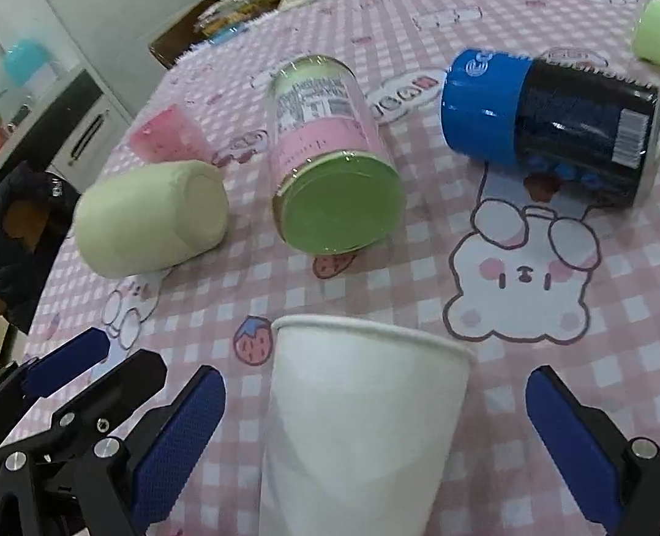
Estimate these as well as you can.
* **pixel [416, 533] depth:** 10 centimetres
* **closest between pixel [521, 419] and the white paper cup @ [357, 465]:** the white paper cup @ [357, 465]
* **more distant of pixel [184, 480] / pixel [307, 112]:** pixel [307, 112]
